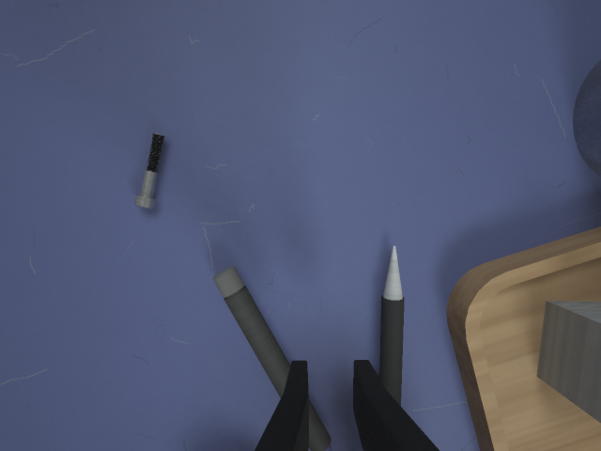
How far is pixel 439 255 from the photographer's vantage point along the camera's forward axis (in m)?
0.141

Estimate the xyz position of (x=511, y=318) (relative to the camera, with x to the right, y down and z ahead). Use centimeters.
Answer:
(9.6, 4.2, 14.2)

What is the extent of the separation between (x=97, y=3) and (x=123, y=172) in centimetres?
6.6

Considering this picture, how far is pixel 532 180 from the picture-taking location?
13.9 centimetres

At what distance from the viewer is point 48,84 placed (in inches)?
4.90

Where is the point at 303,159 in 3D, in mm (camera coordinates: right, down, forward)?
(1, -28, 133)

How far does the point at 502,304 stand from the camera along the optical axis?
141 millimetres

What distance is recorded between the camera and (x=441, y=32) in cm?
13.0

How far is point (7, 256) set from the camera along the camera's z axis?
0.131 meters

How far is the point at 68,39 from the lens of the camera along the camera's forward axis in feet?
0.404

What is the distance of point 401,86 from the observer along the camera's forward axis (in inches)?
5.19

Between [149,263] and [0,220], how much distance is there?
62mm

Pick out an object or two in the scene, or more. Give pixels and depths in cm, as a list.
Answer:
- pen [265, 345]: 13.0 cm
- bolt [150, 175]: 12.4 cm

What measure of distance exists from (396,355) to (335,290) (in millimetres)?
37

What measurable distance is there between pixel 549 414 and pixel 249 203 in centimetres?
17.3
